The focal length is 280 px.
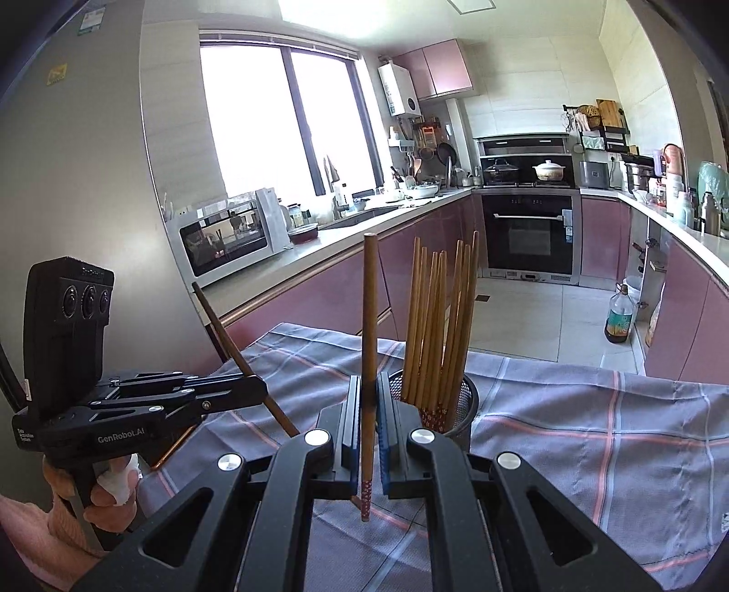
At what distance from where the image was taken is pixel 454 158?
234.5 centimetres

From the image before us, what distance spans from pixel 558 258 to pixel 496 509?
2.395 m

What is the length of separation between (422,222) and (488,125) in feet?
5.543

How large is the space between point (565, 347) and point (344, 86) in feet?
8.338

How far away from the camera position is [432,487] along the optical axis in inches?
2.54

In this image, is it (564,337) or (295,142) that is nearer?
(564,337)

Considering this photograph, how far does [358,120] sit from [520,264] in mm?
1846

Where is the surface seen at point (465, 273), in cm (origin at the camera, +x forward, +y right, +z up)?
(22.8, 8.5, 3.6)

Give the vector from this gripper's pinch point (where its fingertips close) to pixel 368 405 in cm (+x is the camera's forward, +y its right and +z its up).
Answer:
(-1.6, 0.0, -0.1)

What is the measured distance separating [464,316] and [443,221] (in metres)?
1.608

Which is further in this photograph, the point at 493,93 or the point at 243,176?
the point at 493,93

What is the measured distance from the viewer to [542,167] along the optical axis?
169.7 cm

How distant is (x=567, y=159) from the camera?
1646mm

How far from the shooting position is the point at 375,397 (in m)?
0.115

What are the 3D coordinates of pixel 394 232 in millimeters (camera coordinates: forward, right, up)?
(1233, 129, 380)

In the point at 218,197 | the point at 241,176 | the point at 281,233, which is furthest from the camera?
the point at 241,176

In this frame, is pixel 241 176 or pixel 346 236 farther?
pixel 241 176

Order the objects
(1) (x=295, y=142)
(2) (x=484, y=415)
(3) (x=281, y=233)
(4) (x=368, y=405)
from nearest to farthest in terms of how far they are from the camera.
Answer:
(4) (x=368, y=405) → (2) (x=484, y=415) → (3) (x=281, y=233) → (1) (x=295, y=142)

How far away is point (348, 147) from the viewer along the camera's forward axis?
6.349ft

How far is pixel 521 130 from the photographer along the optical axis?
1868 millimetres

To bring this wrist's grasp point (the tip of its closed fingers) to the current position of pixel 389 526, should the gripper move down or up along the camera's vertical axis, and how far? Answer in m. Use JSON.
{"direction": "down", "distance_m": 0.155}

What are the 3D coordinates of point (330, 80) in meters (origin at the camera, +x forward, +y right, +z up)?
(1.633, -0.287, 1.870)

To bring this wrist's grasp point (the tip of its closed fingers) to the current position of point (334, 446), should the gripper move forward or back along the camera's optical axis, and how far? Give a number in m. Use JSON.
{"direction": "back", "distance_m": 0.050}

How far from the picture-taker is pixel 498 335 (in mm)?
1590

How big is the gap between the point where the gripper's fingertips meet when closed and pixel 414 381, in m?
0.124

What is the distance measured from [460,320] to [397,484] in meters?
0.180

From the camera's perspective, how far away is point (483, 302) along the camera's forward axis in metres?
1.974
